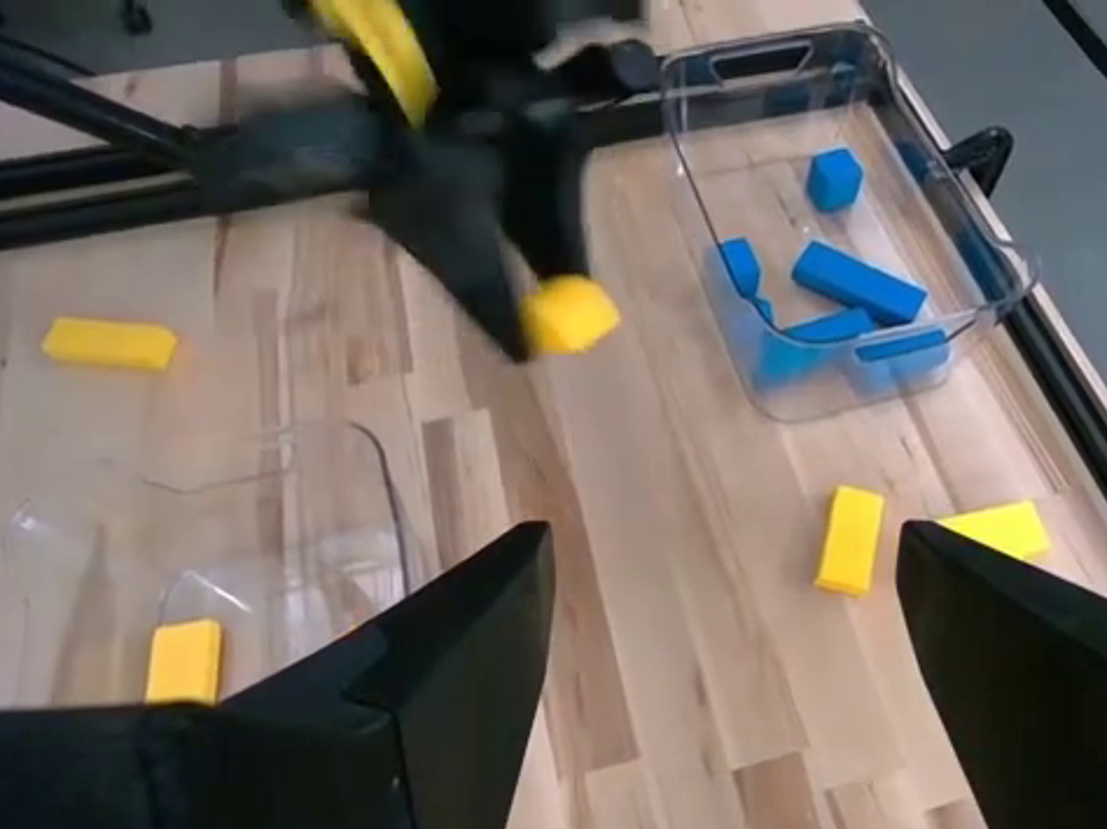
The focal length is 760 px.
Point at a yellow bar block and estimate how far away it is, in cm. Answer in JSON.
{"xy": [85, 342], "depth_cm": 49.8}
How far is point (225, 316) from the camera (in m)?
0.53
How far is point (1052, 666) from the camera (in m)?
0.07
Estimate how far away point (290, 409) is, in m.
0.49
